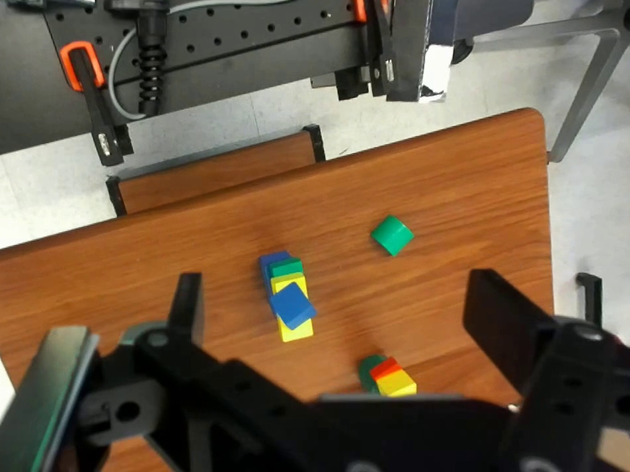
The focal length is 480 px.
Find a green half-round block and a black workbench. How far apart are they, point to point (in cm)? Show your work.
Green half-round block: at (393, 235), depth ≈ 50.5 cm
Black workbench: at (228, 72), depth ≈ 46.0 cm
Difference across the image ≈ 22.9 cm
Depth difference = 50.5 - 46.0 = 4.5 cm
Distance = sqrt(difference across the image^2 + depth difference^2) = sqrt(22.9^2 + 4.5^2) = 23.3 cm
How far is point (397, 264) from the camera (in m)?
0.531
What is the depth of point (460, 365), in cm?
58.9
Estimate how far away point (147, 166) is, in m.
1.235
